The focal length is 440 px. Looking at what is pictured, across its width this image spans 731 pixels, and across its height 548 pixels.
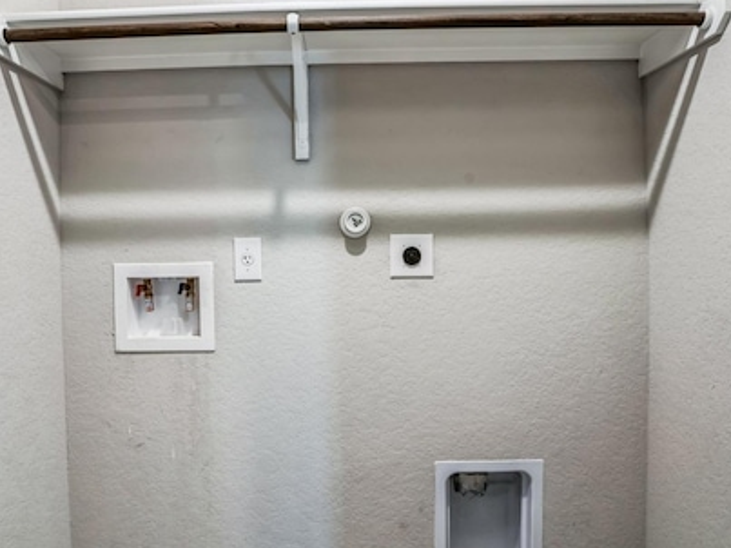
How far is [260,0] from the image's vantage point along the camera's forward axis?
1.25m

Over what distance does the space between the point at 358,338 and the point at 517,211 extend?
0.59 meters

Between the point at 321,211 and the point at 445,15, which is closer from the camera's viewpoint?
the point at 445,15

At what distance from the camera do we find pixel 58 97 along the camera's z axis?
4.02 ft

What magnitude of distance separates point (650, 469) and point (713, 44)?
112 cm

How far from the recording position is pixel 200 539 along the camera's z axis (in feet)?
4.25

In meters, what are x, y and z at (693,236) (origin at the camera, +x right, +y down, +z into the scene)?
(0.81, -0.09, 1.17)

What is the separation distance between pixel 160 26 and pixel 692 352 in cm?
151

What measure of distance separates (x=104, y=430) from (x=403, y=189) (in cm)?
113

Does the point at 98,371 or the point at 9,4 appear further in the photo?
the point at 98,371

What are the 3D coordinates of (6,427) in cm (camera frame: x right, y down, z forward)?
(-87, 37, 101)

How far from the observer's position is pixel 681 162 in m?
1.20

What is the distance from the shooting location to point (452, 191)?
4.30ft

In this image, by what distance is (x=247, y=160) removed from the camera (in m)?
1.27

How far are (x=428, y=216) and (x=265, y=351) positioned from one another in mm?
617

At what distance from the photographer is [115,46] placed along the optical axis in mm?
1113

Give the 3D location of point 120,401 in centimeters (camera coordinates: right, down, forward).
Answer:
(-73, 38, 126)

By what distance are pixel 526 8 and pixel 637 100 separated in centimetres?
50

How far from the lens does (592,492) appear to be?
53.7 inches

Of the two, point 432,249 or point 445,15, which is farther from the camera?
point 432,249

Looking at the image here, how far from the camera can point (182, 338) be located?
1271 millimetres
